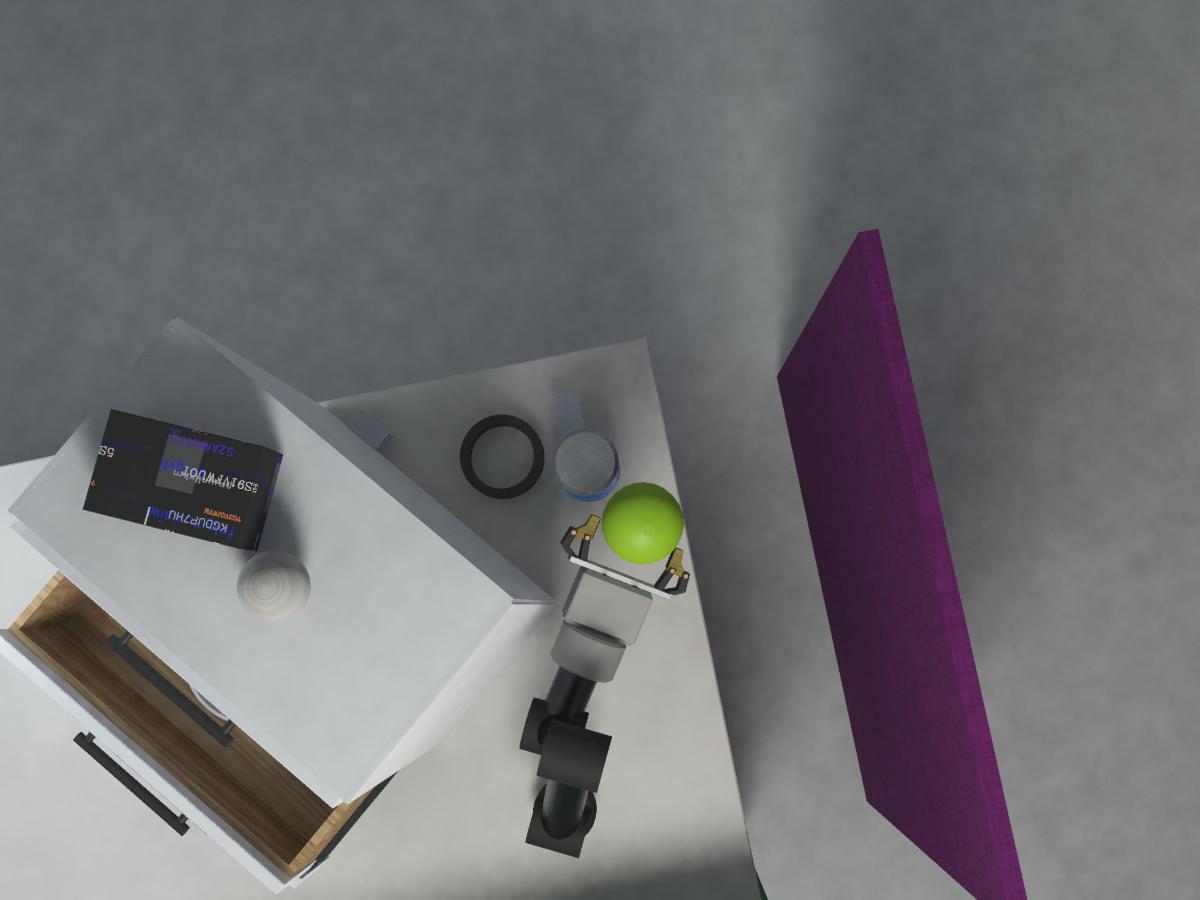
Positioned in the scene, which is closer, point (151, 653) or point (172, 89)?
point (151, 653)

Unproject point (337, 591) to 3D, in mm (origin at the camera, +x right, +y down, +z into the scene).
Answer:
(-210, 113, 1199)

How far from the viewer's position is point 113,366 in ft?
8.111

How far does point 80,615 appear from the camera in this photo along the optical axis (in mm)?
1481

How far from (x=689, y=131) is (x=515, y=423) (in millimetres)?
918

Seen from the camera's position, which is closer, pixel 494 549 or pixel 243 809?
pixel 243 809

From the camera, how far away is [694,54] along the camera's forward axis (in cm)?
249.7

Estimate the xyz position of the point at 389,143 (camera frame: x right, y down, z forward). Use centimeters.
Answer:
(-35.1, -51.1, 249.7)

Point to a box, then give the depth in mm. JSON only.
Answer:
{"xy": [183, 480], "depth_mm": 1153}

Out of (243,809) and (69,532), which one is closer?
(69,532)

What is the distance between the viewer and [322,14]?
2.524 m

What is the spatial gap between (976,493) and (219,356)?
1.505 meters

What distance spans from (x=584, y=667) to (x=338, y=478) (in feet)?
1.319

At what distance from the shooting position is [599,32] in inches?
98.65

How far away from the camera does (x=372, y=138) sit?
8.198 ft

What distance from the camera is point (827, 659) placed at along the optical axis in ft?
7.832

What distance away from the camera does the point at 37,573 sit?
1776 millimetres

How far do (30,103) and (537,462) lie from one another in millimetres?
1323
